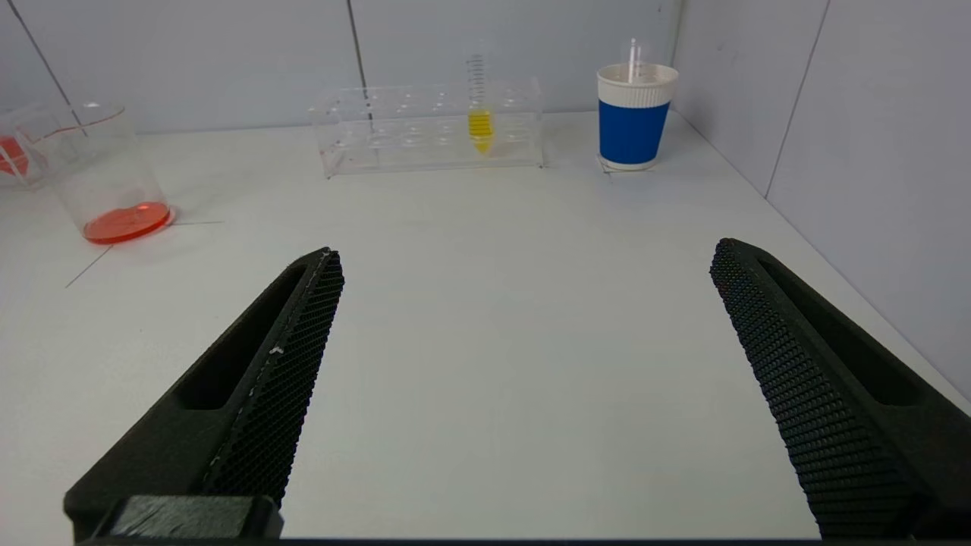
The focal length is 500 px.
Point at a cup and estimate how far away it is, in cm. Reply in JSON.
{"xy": [635, 92], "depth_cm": 45.5}
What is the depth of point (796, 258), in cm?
37.8
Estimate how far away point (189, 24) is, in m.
0.598
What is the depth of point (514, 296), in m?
0.355
